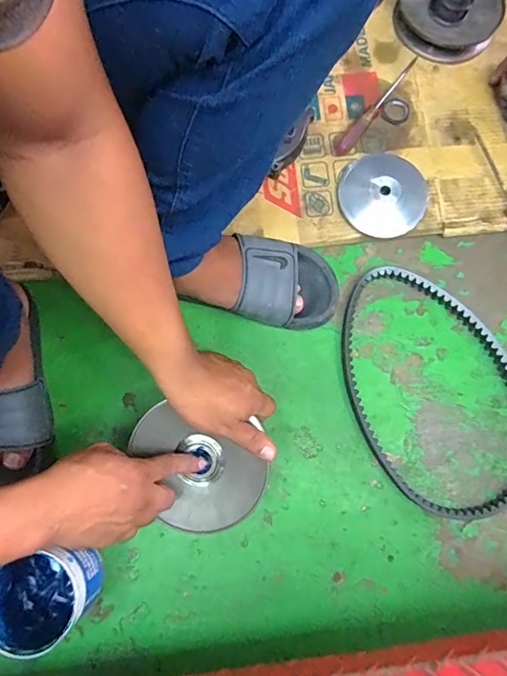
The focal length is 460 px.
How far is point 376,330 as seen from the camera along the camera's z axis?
61.6cm

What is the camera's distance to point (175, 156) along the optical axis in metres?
0.362

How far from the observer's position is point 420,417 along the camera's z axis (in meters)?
0.597

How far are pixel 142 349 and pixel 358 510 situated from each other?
0.353m

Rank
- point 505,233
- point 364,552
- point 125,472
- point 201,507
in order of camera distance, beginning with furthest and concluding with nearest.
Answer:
point 505,233 > point 364,552 > point 201,507 > point 125,472

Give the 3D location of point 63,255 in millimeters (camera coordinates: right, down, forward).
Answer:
(-145, -63, 348)

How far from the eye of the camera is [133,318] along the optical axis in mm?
378

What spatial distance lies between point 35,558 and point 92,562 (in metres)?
0.077

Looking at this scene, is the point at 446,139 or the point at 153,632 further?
the point at 446,139

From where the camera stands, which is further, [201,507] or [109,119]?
[201,507]

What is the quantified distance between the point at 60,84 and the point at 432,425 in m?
0.546

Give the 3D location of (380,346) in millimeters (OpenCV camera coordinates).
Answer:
(171, 12, 614)

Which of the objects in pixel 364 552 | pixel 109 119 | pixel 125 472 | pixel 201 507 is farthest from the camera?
pixel 364 552

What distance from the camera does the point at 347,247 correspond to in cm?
63.2

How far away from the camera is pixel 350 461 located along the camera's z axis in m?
0.584

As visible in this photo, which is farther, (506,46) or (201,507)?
(506,46)

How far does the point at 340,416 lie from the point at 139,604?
33.6 centimetres

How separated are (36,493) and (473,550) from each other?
0.508m

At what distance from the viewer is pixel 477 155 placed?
0.641m

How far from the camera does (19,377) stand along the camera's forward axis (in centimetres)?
54.5

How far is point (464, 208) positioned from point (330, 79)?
0.880ft

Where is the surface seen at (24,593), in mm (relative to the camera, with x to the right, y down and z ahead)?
(-267, 298, 533)

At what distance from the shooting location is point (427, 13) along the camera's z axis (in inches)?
26.16
